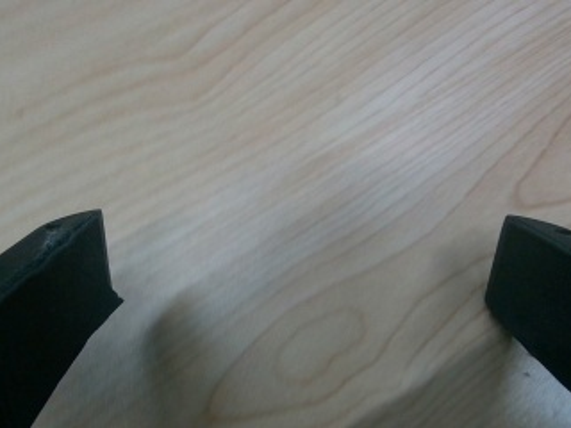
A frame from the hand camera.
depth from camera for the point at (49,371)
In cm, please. Close to 6.6 cm.
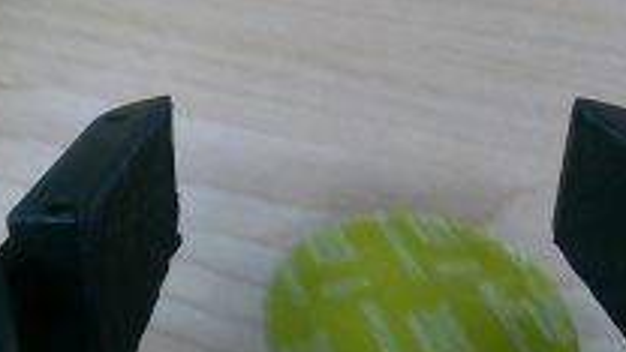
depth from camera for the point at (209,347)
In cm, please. Close to 14.6 cm.
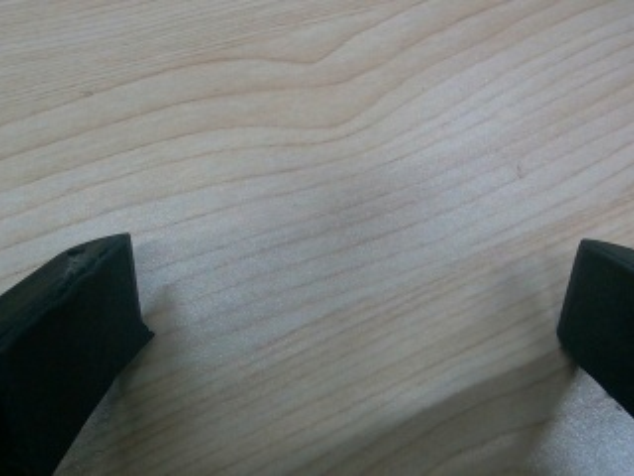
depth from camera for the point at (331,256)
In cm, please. Close to 10.4 cm.
